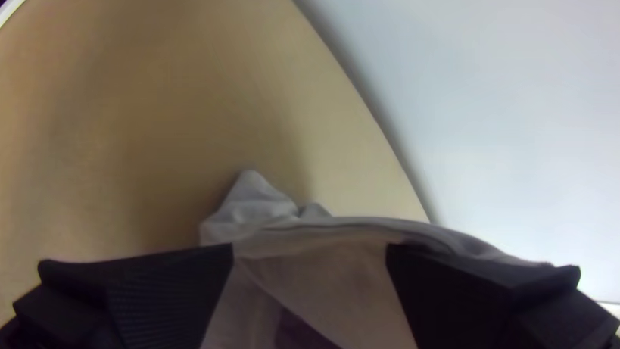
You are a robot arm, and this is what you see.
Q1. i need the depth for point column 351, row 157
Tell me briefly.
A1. Depth: 40.3 cm.

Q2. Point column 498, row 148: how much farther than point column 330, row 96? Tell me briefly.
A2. Point column 498, row 148 is 6.6 cm farther back.

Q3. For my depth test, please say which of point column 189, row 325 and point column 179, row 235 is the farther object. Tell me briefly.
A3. I'd go with point column 179, row 235.

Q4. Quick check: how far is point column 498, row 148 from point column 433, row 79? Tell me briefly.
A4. I get 20.2 cm.

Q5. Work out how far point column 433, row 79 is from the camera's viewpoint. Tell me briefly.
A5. That's 42.2 cm.

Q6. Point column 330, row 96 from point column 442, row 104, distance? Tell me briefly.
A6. ~24.2 cm

